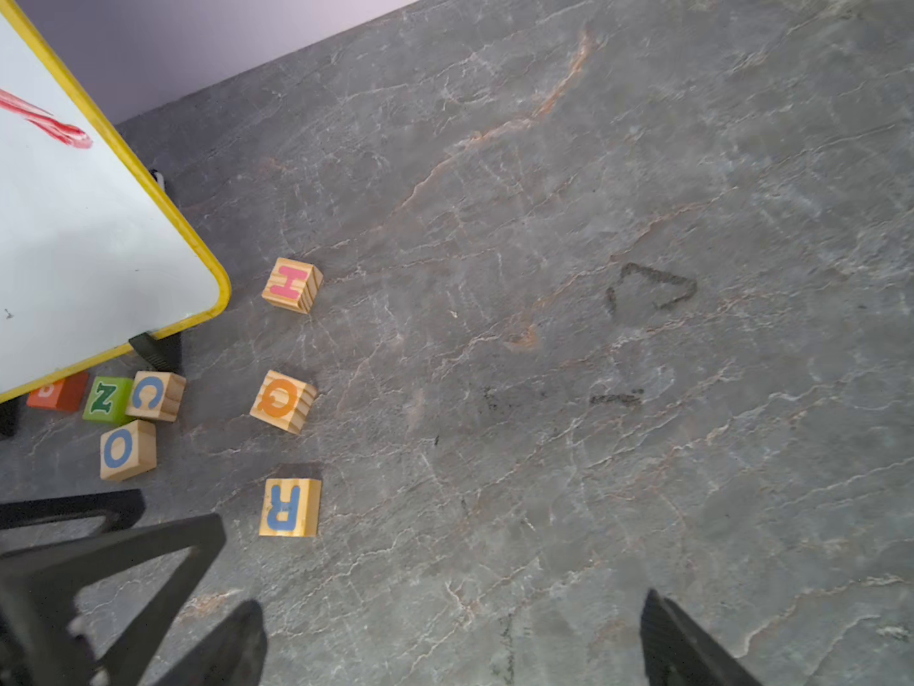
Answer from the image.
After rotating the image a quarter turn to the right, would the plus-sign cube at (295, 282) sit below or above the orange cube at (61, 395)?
below

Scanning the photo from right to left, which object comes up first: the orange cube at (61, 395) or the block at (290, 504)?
the block

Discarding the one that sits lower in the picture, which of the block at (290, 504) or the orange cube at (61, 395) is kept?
the orange cube

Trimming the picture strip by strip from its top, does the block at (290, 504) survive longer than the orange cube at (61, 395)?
yes

